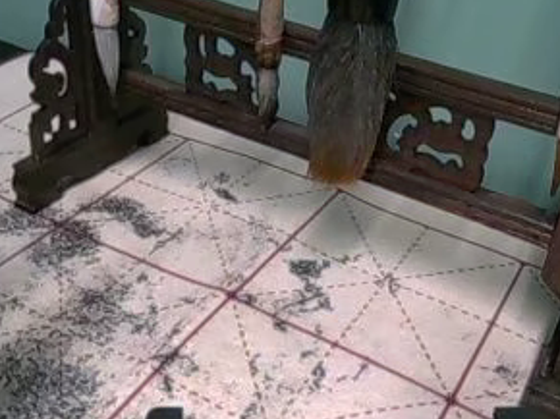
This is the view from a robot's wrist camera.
Q: Distance of the point at x=224, y=228 from the lens?
A) 36.3 centimetres
B) 15.7 centimetres
C) 55.3 centimetres
D) 23.9 centimetres
A: A) 36.3 centimetres
Q: I'm checking: the point at x=62, y=199 further than 90 centimetres from the camera?
A) No
B) Yes
A: A) No
Q: Is the point at x=414, y=153 nearer the camera than the point at x=132, y=64 is?
A) No
B) Yes
A: B) Yes
Q: depth from camera for the point at x=481, y=20
A) 55.2 centimetres
B) 24.7 centimetres
C) 36.9 centimetres
A: C) 36.9 centimetres
Q: Estimate the camera's range to the point at x=360, y=296.
A) 32.9 centimetres
B) 50.5 centimetres
C) 77.7 centimetres
A: A) 32.9 centimetres
